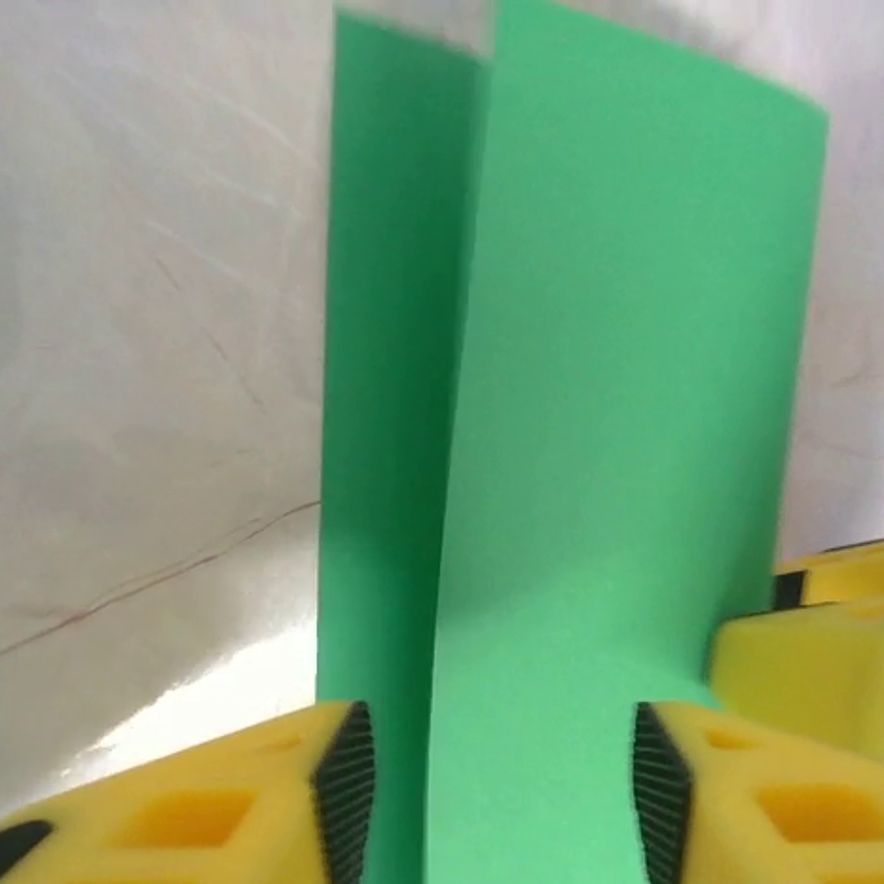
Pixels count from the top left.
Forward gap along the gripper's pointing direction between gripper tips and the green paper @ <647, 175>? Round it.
6cm

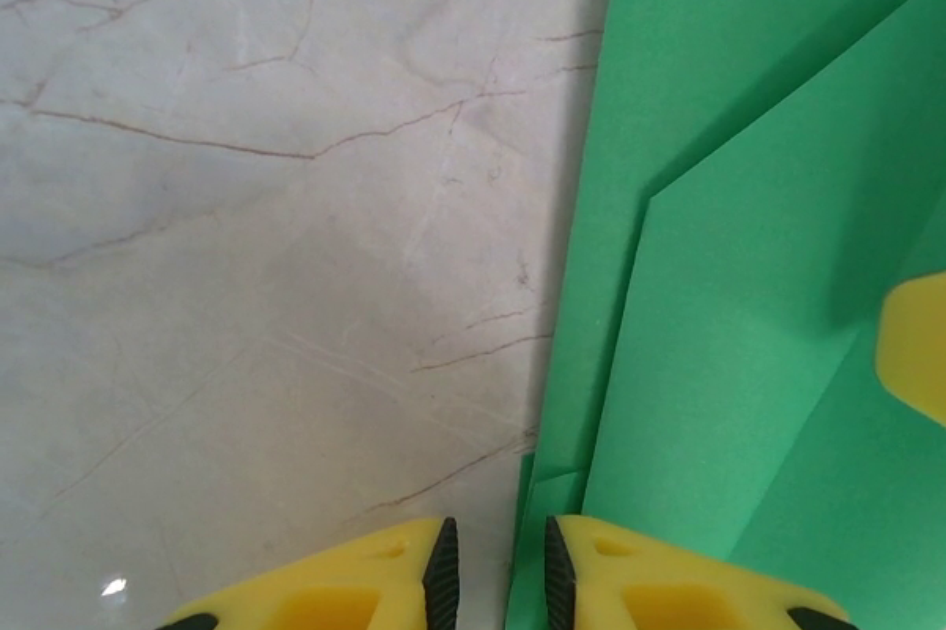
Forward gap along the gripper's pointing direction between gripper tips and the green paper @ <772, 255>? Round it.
2cm

